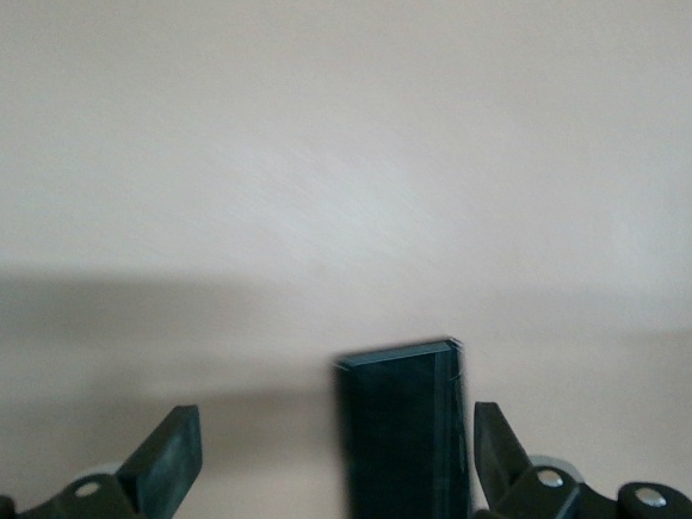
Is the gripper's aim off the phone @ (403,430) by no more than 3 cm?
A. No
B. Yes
A. No
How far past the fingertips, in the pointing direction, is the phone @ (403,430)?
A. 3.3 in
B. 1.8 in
A. 3.3 in
